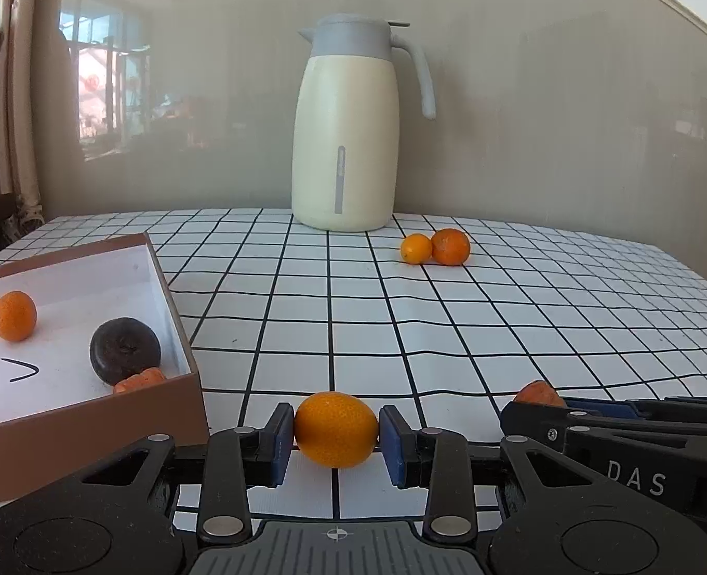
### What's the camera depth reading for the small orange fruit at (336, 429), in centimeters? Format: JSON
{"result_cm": 14}

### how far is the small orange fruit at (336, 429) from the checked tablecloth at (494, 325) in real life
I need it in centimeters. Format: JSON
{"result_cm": 20}

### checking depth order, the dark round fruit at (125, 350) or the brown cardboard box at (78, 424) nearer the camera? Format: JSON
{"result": "brown cardboard box"}

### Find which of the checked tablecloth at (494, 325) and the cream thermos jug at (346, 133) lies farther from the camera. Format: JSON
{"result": "cream thermos jug"}

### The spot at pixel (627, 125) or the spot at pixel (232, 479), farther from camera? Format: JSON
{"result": "spot at pixel (627, 125)"}

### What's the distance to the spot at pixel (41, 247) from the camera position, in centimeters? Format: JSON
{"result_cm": 40}

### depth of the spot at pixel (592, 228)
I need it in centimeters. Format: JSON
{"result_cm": 63}

